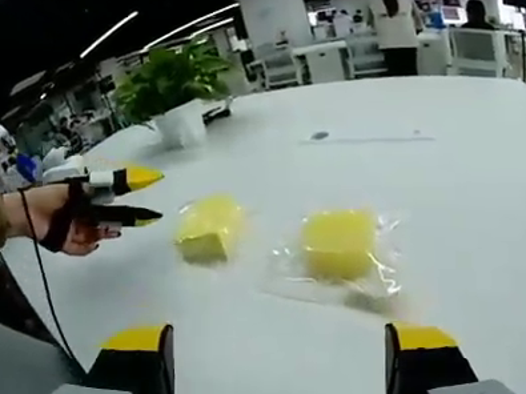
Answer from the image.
Question: Using the yellow silicone block located at column 337, row 238 as the origin, is the white pot located at column 180, row 128 up or down along the image's vertical axis?
Answer: up

Question: Is the potted plant on the right-hand or left-hand side of the yellow silicone block located at column 337, row 238 in this picture?
Answer: left

Question: Ignoring horizontal offset, is the potted plant down or up from the yellow silicone block located at column 337, row 238 in the frame?
Answer: up

Question: Does the yellow silicone block located at column 337, row 238 measure wider than 3cm?
Answer: Yes.

Question: Would a person carrying the white pot located at column 180, row 128 over to the yellow silicone block located at column 337, row 238 have to move it toward the right or the left side of the photo?
Answer: right

